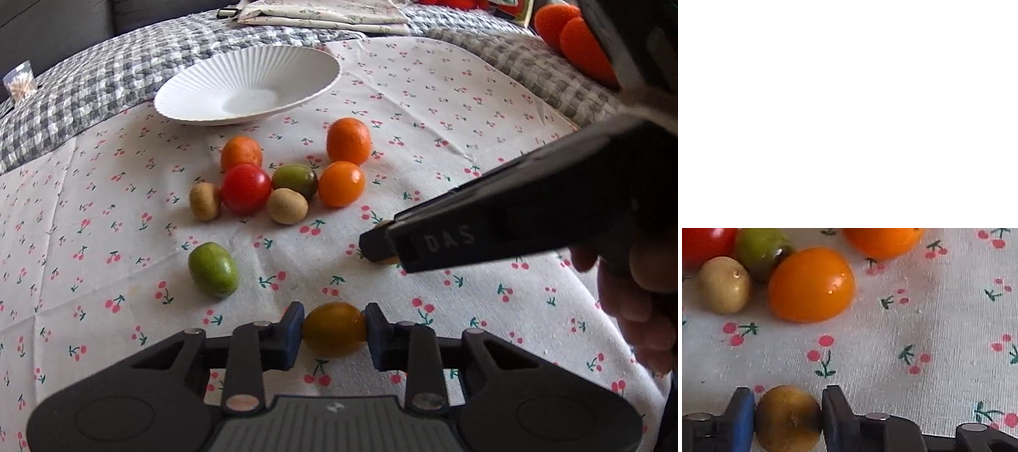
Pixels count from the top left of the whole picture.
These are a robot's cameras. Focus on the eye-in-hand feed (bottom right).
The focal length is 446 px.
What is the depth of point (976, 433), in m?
0.086
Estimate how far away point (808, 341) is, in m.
0.194
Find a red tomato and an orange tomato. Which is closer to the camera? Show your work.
Red tomato: pixel (703, 231), depth ≈ 22.0 cm
Orange tomato: pixel (811, 285), depth ≈ 18.7 cm
Depths: 18.7 < 22.0
Closer to the camera: orange tomato
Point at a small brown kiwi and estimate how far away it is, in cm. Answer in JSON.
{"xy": [788, 422], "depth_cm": 13.9}
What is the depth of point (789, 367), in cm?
18.8
